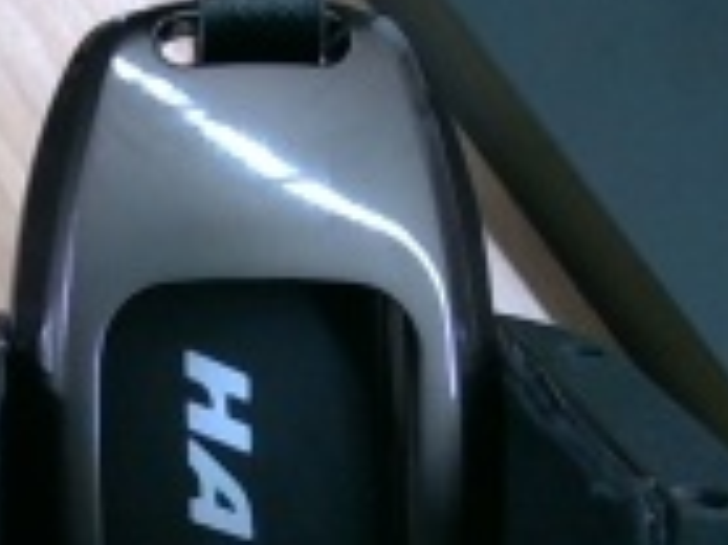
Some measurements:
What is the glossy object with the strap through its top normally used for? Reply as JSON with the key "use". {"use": "locking, unlocking and starting a car"}
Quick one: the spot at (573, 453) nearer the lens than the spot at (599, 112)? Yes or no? yes
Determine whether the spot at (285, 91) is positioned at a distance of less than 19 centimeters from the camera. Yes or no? yes
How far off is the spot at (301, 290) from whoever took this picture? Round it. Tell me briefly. Estimated at 9 centimeters.
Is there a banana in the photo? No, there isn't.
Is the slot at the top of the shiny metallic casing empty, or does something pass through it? A dark strap passes through it.
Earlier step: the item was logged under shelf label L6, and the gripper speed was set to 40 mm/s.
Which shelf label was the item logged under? L6
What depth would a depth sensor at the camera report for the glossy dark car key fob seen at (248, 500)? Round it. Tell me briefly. It's about 9 centimeters away.
